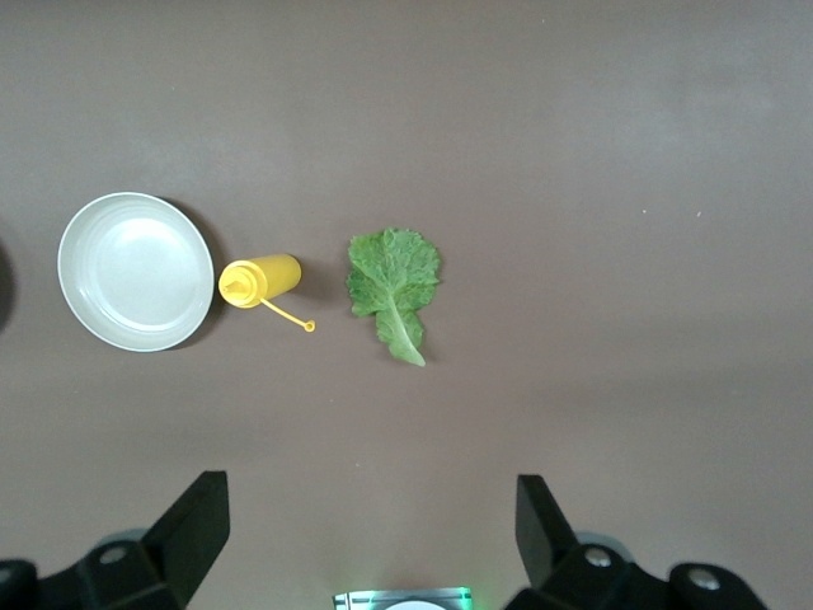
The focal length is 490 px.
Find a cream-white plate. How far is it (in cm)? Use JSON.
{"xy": [136, 272], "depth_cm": 62.6}
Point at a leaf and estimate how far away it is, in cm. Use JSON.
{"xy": [394, 280], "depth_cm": 59.4}
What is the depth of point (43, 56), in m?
0.588
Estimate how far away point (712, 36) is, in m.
0.551
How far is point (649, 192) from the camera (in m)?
0.584
